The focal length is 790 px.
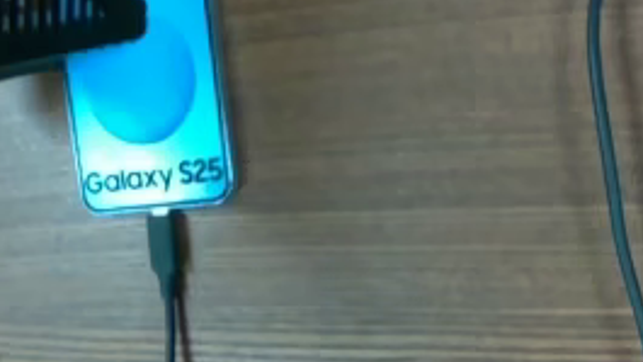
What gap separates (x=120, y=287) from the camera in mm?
329

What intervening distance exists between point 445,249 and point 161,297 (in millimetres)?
120

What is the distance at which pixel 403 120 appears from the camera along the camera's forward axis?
28.4cm

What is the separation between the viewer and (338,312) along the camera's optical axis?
11.72 inches

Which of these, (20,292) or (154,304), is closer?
(154,304)

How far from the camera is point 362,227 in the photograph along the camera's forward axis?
292mm

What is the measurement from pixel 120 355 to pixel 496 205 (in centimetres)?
17.1

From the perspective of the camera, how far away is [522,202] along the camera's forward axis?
27.3 cm

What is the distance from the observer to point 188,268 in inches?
12.51

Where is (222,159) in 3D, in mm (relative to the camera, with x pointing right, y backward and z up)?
(-38, -300, 8)

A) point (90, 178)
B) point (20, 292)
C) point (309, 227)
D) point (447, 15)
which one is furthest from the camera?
point (20, 292)

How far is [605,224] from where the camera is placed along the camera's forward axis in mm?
264

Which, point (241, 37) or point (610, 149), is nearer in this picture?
point (610, 149)

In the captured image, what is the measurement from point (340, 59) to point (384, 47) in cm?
1.7

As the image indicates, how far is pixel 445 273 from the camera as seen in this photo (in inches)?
11.14

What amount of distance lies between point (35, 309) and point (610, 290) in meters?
0.239

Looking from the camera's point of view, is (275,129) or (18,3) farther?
(275,129)

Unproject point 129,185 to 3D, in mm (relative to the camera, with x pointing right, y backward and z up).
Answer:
(-76, -314, -2)

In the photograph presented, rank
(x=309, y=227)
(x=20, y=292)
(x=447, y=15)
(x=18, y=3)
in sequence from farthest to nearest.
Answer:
(x=20, y=292)
(x=309, y=227)
(x=447, y=15)
(x=18, y=3)

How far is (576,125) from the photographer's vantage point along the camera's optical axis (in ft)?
0.871

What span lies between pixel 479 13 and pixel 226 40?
0.095 meters

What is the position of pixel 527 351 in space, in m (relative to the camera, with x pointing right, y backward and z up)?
(0.073, -0.275, -0.060)

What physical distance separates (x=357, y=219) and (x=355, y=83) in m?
0.050
